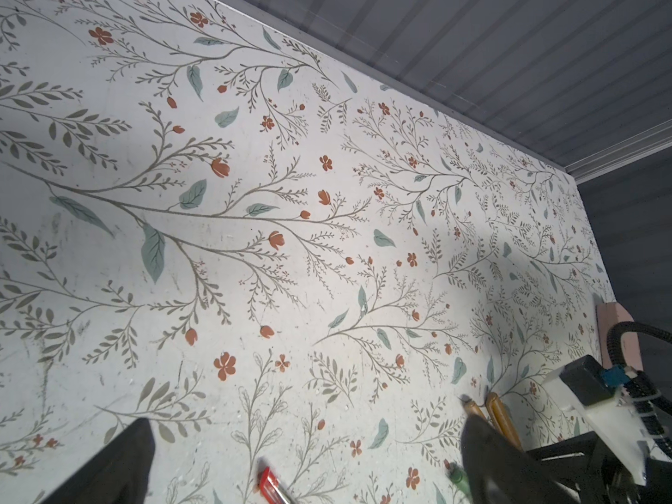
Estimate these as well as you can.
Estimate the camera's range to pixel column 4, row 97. 17.8 centimeters
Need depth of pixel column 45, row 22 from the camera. 20.3 centimeters
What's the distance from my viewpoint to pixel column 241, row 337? 22.5 centimeters
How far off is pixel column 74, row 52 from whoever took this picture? 21.0 centimeters
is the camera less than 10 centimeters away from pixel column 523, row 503 Yes
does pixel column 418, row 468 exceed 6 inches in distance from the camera Yes
